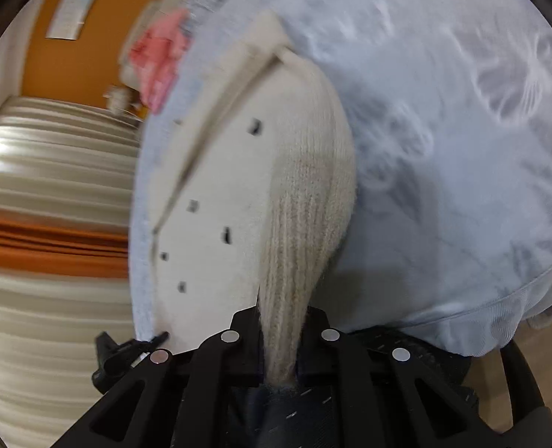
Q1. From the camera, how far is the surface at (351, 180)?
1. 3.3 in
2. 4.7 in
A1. 2

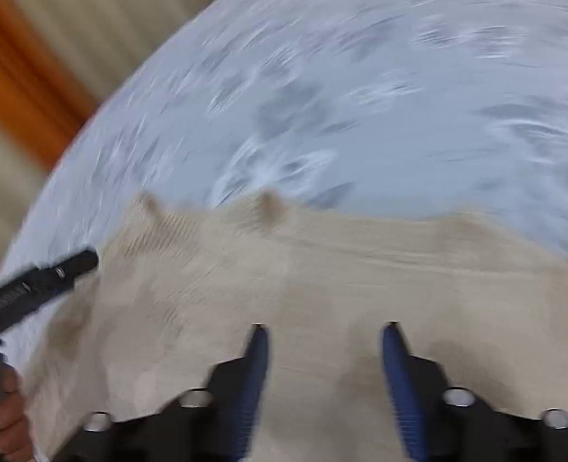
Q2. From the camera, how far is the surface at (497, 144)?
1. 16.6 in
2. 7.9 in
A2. 2

